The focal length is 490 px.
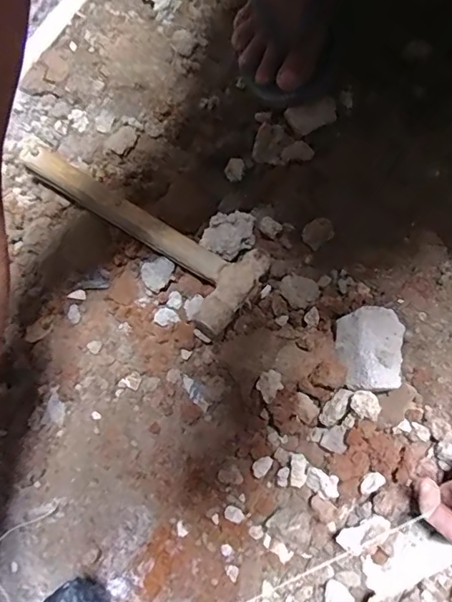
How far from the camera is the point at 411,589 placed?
0.367 m

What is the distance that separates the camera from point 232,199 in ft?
1.708

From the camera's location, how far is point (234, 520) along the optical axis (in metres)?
0.399

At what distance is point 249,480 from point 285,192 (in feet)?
0.933

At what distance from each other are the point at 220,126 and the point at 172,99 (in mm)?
71

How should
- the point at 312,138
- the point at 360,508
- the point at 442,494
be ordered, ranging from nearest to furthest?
1. the point at 442,494
2. the point at 360,508
3. the point at 312,138

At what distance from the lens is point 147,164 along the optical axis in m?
0.548

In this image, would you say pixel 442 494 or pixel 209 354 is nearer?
pixel 442 494

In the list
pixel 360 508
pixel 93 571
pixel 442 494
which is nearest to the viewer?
pixel 442 494

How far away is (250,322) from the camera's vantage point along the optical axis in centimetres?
46.4

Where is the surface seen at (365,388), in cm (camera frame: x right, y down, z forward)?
(11.7, 7.4, 39.8)

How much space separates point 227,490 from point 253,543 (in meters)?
0.048

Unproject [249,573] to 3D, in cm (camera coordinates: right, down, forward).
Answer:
(1.9, 22.3, 39.2)

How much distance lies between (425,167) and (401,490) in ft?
1.090

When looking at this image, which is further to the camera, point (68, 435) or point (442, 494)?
point (68, 435)

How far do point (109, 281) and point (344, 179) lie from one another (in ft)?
0.861

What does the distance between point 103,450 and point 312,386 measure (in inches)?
7.82

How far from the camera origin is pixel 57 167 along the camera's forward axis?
0.519 metres

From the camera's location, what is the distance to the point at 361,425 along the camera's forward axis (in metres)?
0.396

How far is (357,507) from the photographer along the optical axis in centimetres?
37.9

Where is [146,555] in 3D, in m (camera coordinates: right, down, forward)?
(-0.068, 0.218, 0.419)

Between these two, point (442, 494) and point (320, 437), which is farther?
point (320, 437)

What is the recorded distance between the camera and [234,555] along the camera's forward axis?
0.395 m
